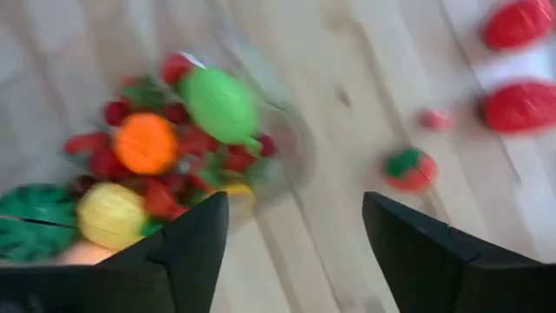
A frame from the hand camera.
- Write the position of the red ball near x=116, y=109 relative to the camera as x, y, z, in cm, using the axes x right, y up, z backward.
= (-13.9, 3.9, -24.5)
- I need the 3D location of the red cherry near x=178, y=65 in the camera's coordinate frame (x right, y up, z backward). What is it in cm?
= (-8.6, 7.9, -24.8)
